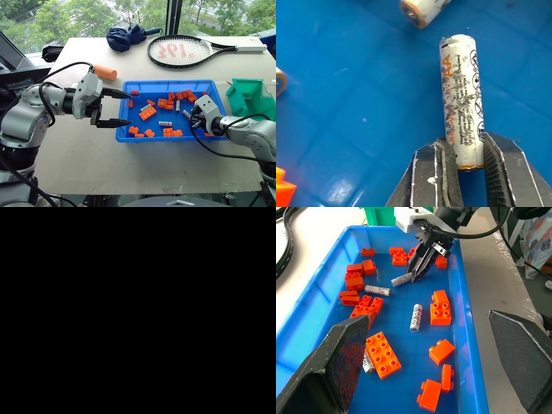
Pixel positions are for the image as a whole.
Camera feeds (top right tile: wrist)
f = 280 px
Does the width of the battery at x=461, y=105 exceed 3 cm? No.
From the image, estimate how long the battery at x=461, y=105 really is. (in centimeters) That's around 5 cm.
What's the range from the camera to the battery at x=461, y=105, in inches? Depth: 4 in.
